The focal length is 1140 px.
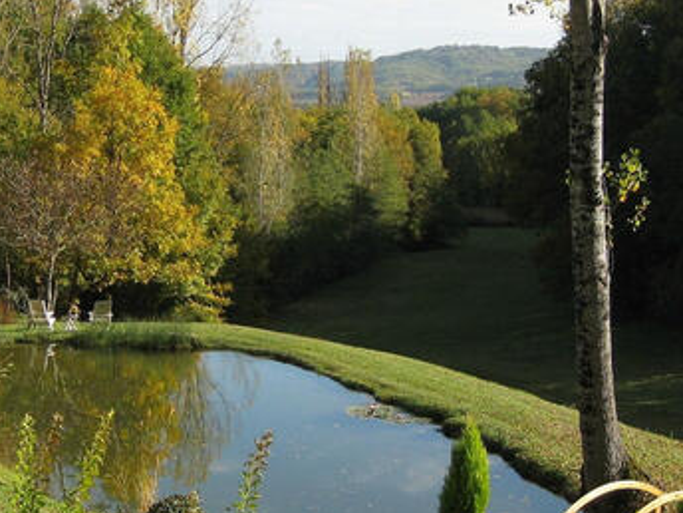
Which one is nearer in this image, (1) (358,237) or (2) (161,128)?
(2) (161,128)

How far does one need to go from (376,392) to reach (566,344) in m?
14.6

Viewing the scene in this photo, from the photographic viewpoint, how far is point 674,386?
83.3 feet

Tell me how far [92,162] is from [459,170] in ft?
125

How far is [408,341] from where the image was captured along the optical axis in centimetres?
3374

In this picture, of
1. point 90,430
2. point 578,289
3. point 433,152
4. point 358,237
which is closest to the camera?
point 578,289

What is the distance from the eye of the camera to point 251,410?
1692cm

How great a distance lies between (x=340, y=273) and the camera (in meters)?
44.9

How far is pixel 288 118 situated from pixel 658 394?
23.5m

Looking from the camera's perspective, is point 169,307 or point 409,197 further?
point 409,197

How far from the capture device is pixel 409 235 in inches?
1960

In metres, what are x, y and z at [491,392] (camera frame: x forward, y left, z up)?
(18.52, -2.38, -2.19)

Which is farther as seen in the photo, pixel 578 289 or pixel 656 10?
pixel 656 10

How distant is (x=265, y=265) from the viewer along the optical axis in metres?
38.4

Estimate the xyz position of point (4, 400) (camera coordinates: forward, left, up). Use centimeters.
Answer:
(1606, 488, -209)

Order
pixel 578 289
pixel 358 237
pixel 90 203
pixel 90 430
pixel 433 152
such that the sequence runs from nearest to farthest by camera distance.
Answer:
pixel 578 289 < pixel 90 430 < pixel 90 203 < pixel 358 237 < pixel 433 152

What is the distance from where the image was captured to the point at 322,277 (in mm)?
43688

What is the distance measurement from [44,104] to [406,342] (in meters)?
12.5

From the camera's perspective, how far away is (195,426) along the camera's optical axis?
15.7 m

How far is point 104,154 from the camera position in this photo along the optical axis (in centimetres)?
2752

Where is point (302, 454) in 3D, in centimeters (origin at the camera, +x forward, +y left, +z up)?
(1398, 48, -244)

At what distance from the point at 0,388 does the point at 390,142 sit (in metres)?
37.3

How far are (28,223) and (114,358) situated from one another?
5576 mm
